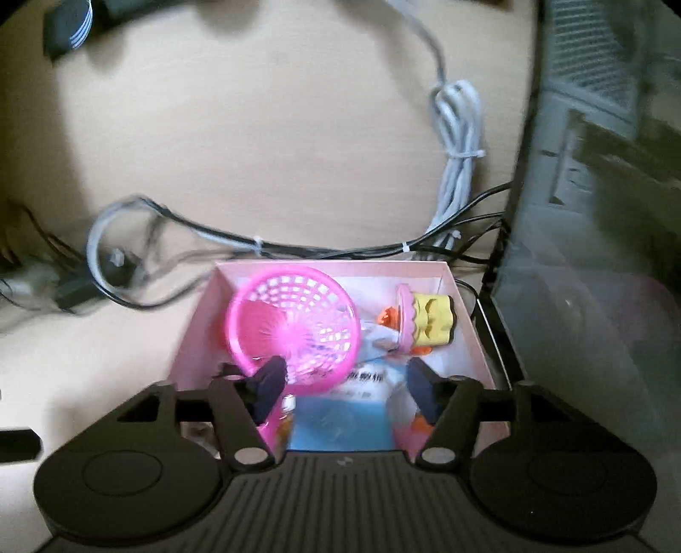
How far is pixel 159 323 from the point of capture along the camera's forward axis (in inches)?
11.53

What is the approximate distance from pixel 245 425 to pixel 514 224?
0.770ft

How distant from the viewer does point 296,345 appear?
216mm

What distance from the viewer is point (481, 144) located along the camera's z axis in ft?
0.78

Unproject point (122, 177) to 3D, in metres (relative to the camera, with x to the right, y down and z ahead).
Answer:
(-0.261, -0.129, 0.292)

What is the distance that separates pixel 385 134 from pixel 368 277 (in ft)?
0.44

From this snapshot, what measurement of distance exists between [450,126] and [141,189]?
0.33 metres

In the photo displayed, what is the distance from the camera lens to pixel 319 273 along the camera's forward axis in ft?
0.75

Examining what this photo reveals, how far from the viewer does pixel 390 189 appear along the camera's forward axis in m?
0.30

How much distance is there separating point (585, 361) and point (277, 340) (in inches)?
7.91

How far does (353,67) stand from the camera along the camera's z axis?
0.756 ft

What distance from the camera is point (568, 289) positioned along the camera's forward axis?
0.16 m

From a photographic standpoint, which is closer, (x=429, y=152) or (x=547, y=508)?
(x=547, y=508)

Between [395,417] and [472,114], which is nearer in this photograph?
[395,417]

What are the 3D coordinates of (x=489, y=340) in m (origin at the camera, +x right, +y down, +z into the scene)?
(0.127, 0.047, 0.253)

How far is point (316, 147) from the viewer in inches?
11.02

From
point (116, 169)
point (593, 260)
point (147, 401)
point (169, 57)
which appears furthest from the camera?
point (116, 169)
